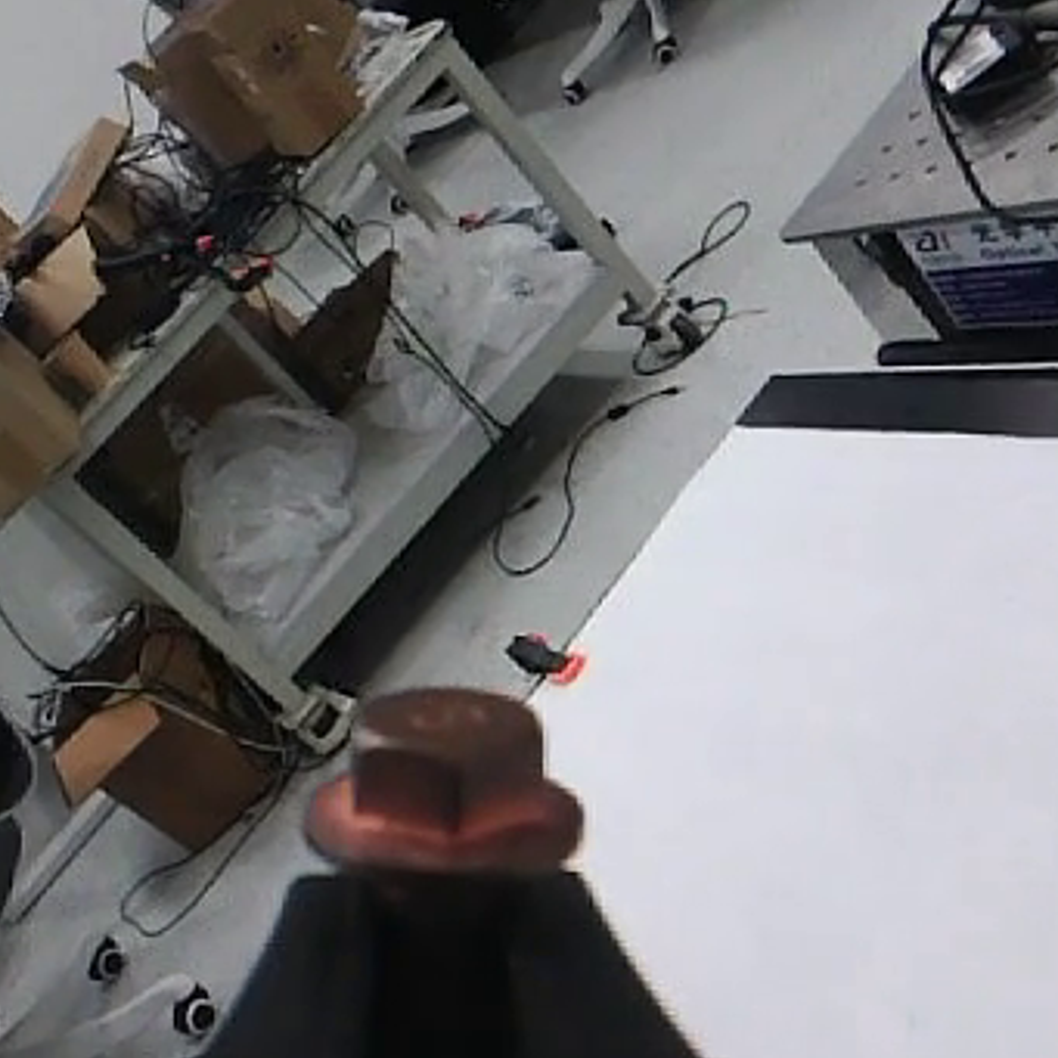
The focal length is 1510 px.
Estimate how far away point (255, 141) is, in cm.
277.2
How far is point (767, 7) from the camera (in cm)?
395.2
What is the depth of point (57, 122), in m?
4.69
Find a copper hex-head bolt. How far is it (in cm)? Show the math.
Location: (448, 789)
Opposite edges: (445, 690), (445, 873)
Size in pixels = 873 - 690 = 183 px
Real size ~ 1.4 cm
Distance from the camera = focal length * real size / size in pixels = 1510 * 1.4 / 183 = 11.6 cm
